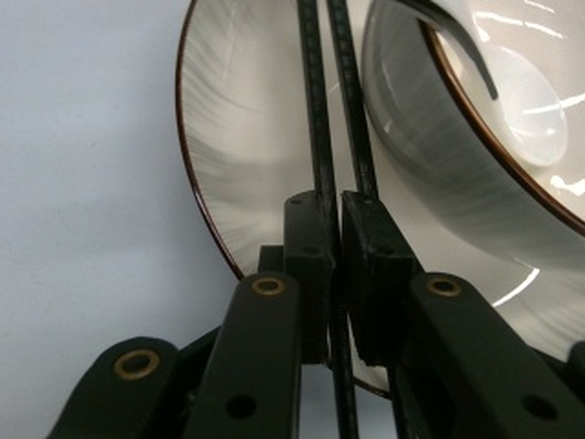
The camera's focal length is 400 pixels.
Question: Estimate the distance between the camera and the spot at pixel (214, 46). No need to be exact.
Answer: 12 centimetres

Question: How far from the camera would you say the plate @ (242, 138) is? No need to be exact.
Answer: 13 centimetres

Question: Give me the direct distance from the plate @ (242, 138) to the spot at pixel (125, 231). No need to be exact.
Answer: 5 centimetres

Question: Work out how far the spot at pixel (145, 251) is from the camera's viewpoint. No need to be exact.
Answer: 12 centimetres

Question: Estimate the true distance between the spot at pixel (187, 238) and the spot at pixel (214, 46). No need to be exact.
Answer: 6 centimetres

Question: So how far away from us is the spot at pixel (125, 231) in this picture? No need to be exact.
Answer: 12 centimetres

